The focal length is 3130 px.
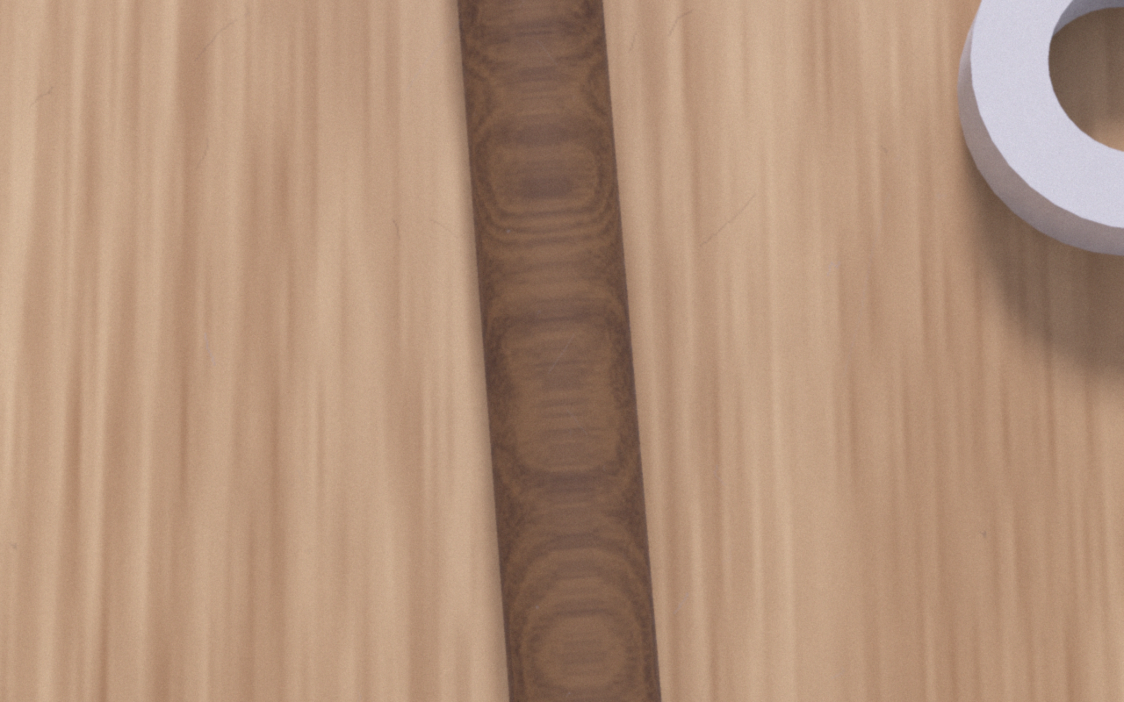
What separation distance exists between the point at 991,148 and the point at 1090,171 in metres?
0.017

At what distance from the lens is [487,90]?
0.526 m

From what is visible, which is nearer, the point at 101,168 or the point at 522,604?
the point at 522,604

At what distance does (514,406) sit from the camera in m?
0.515

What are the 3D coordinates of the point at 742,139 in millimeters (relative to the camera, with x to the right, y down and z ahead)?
(32, -37, 547)

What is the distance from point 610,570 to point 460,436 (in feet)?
0.144

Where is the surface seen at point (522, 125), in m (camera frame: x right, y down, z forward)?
(-0.007, -0.038, 0.522)

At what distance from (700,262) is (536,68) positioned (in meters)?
0.047

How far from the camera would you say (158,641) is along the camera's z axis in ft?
1.740

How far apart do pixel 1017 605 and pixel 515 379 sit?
95mm

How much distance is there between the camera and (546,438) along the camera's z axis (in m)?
0.511

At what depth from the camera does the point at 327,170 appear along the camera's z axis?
1.792 feet

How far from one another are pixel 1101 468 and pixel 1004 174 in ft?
0.174

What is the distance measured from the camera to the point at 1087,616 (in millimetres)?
531

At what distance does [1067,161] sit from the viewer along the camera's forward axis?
1.727 feet

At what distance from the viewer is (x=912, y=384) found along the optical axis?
0.538 meters

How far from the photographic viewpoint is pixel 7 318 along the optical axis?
54.1 centimetres

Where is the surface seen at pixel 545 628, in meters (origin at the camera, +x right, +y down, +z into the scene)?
(-0.003, 0.045, 0.506)

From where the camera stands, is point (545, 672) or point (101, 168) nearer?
point (545, 672)

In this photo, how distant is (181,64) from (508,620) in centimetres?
11.7
